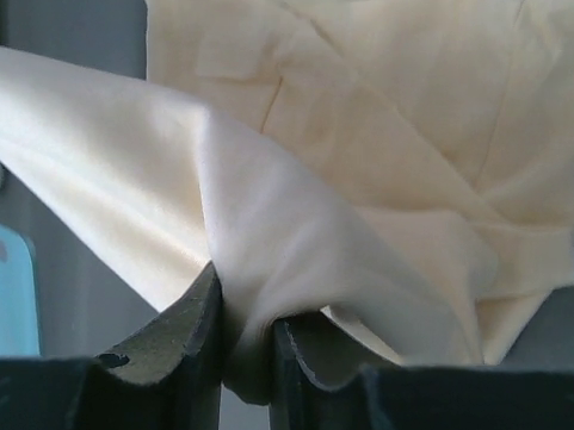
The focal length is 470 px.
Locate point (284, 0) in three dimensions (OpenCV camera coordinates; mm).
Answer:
(-2, -121, 261)

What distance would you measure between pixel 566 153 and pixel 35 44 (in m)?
0.48

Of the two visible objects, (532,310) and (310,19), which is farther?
(310,19)

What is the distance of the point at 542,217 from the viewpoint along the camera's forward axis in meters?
0.20

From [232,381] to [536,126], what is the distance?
0.16 m

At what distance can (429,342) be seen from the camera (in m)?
0.14

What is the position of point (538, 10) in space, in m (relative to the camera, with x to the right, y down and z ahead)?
(0.096, -0.078, 0.182)

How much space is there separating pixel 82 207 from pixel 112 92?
0.146 feet

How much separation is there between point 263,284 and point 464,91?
14.9 cm

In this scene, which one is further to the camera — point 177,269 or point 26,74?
point 26,74

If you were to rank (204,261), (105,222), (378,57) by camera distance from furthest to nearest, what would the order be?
(378,57) → (105,222) → (204,261)

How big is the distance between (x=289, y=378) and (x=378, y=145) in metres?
0.18

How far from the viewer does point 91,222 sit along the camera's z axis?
6.65 inches

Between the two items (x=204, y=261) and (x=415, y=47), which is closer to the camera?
(x=204, y=261)

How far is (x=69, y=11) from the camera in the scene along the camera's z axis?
40.6cm

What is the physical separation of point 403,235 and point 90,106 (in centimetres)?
14.4

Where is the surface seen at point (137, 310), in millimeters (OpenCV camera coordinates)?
(-132, 84, 406)

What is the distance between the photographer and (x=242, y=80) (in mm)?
285

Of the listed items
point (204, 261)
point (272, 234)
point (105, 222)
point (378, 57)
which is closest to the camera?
point (272, 234)

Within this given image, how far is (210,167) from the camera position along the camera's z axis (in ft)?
0.44

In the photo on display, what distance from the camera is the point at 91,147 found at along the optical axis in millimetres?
157

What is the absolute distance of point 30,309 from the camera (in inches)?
22.19

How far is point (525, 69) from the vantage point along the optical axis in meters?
0.19
